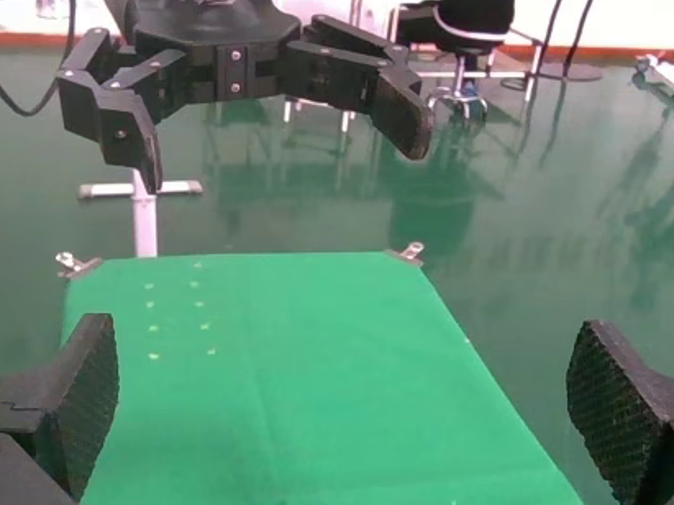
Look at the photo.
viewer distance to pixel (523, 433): 0.89 m
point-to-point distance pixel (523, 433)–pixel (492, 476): 0.09 m
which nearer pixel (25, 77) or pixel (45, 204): pixel (45, 204)
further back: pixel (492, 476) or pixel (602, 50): pixel (602, 50)
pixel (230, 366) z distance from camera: 1.00 m
